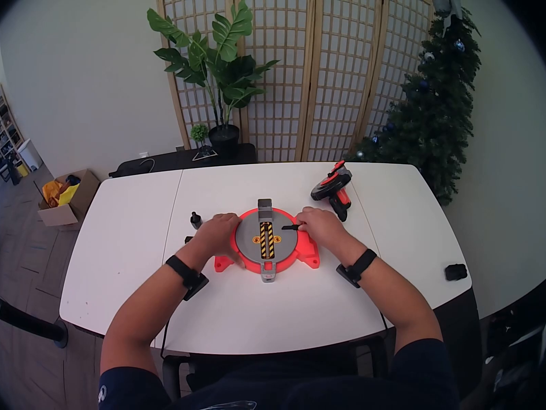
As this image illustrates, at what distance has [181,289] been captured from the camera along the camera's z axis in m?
0.33

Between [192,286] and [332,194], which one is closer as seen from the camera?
[192,286]

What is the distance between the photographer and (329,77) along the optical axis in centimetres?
102.3

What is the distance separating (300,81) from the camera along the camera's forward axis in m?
1.04

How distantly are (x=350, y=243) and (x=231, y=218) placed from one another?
0.884ft

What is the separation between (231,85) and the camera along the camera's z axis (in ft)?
2.66

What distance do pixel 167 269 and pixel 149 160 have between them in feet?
3.69

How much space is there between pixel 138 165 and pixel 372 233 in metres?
1.34

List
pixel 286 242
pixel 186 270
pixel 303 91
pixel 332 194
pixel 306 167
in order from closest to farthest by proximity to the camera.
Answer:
pixel 186 270
pixel 286 242
pixel 332 194
pixel 306 167
pixel 303 91

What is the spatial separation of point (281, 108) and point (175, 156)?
0.73 m

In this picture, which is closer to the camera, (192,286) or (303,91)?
(192,286)

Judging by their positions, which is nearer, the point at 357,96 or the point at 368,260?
the point at 368,260

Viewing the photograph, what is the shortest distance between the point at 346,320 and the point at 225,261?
1.053 ft

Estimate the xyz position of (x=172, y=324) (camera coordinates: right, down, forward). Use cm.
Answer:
(-23.0, 27.9, 39.0)

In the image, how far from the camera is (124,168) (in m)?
1.09

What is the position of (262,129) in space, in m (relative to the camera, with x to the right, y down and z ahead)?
(-0.064, -0.475, 1.263)

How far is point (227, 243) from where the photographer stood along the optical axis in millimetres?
434

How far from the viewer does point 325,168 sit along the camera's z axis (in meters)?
0.74

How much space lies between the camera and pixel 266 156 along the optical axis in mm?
1430

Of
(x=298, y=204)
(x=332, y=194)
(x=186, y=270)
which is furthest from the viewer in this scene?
(x=298, y=204)

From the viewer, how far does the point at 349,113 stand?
1.22 m

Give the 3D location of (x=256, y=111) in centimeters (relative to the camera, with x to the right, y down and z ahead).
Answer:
(-9.5, -56.5, 117.0)

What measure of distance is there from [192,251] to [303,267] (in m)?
0.27
